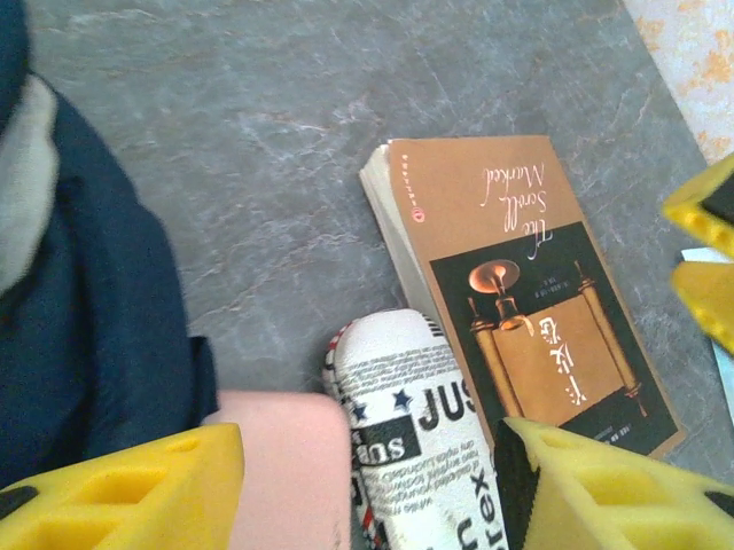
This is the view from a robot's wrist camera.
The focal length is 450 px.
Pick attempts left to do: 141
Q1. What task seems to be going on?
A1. The gripper seems to be about to pick up or sort items lying on a grey surface.

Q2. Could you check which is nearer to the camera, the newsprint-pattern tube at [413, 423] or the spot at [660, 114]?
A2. the newsprint-pattern tube at [413, 423]

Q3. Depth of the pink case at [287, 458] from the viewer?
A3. roughly 0.163 m

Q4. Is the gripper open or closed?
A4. The gripper is open, with its yellow fingers spread apart.

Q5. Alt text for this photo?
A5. Yellow gripper fingers over a grey marbled surface with a brown book, a print-covered case, a pink item and dark blue fabric.

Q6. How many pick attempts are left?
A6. 141 pick attempts

